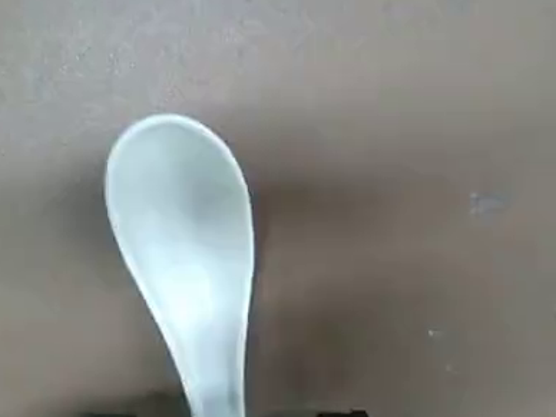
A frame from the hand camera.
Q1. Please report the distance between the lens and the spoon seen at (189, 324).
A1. approx. 149 millimetres

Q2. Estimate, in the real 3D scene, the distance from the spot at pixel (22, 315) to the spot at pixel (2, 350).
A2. approx. 12 millimetres

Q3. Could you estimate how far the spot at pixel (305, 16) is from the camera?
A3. approx. 148 millimetres

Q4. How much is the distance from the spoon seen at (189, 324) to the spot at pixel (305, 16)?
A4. approx. 87 millimetres

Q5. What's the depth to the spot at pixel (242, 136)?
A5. approx. 151 millimetres

